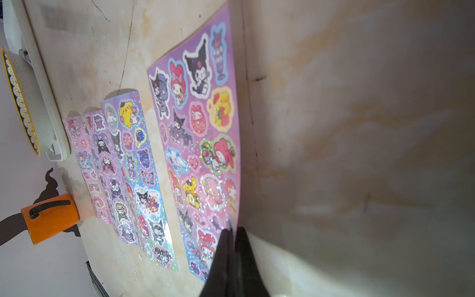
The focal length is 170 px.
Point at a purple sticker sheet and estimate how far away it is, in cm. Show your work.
Location: (121, 107)
Endpoints: (119, 95), (161, 264)
Size in pixels = √((161 − 119)² + (264 − 95)²) = 174 px
Actual size ≈ 16.8 cm
Distance from the camera = focal length × actual size ÷ size in pixels = 170 × 16.8 ÷ 174 = 16.4 cm
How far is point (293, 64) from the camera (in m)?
0.066
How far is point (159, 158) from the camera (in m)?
0.141
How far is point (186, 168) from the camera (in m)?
0.118
